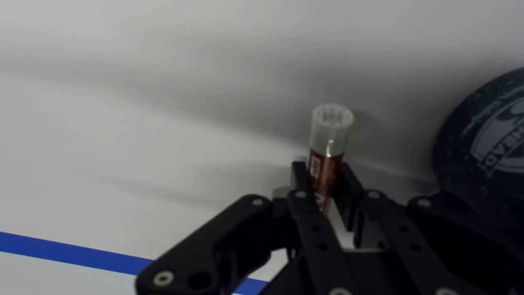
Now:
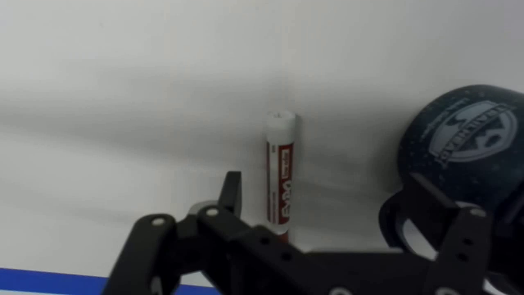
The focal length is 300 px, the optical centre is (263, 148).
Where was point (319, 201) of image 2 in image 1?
hidden
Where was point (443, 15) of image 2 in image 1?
out of view
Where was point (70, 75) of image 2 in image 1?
[66, 40]
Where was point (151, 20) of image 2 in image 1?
out of view
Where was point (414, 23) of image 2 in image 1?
out of view
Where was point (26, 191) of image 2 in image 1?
[35, 164]
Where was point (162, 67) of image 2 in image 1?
[165, 32]
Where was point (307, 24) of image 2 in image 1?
out of view
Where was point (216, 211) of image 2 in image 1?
on the gripper
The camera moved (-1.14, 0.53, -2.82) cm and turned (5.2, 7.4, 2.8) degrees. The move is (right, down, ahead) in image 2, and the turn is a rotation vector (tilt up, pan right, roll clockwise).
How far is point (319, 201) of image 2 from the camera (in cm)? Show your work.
In image 1: hidden, so can't triangulate
Estimated depth ~ 22.8 cm
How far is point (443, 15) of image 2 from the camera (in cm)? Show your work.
In image 1: out of view, so can't triangulate
Estimated depth ~ 17.6 cm
